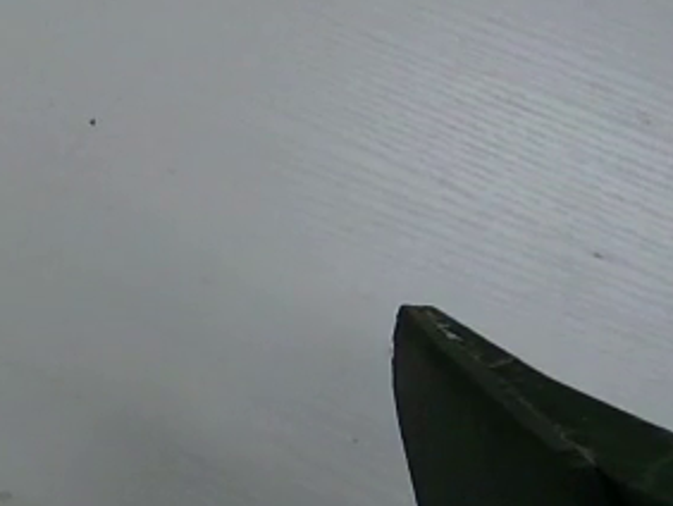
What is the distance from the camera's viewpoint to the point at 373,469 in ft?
1.044

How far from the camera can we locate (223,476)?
318 millimetres

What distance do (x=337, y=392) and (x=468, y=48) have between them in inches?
4.96

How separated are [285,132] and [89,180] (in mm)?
73

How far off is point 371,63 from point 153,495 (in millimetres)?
167

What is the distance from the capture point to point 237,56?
0.335 m

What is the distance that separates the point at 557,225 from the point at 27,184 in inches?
7.27

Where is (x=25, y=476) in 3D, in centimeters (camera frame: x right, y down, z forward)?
(-10.9, 7.9, 31.9)

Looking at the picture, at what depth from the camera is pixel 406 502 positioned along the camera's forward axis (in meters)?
0.317

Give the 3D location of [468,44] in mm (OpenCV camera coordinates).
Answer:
(44, -72, 334)

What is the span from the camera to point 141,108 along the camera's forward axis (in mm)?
334

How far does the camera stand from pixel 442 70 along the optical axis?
1.092 ft

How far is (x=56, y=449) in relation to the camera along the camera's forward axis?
320 mm

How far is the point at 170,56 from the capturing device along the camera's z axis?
0.336 meters

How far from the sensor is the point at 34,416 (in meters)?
0.321

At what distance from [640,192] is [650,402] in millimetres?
67

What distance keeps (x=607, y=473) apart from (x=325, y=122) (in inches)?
10.01

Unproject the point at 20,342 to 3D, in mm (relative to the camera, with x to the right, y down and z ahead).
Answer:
(-113, 32, 324)
